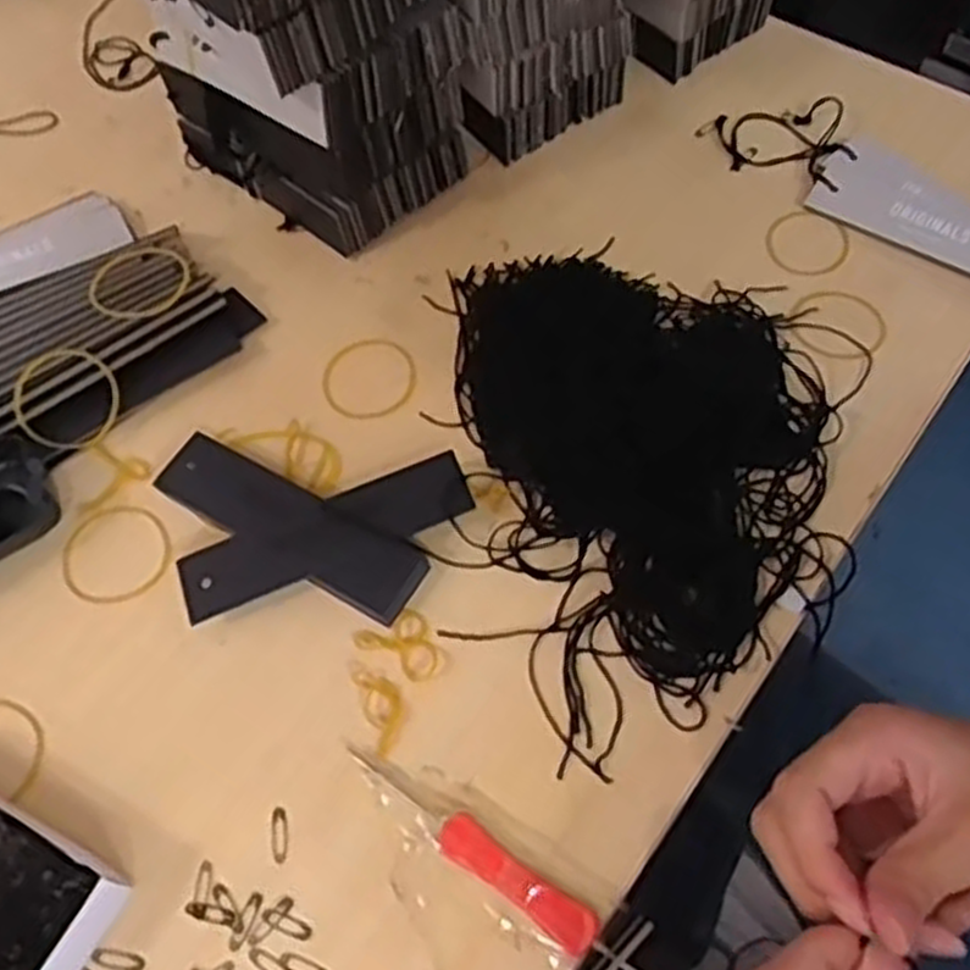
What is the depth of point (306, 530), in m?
0.407
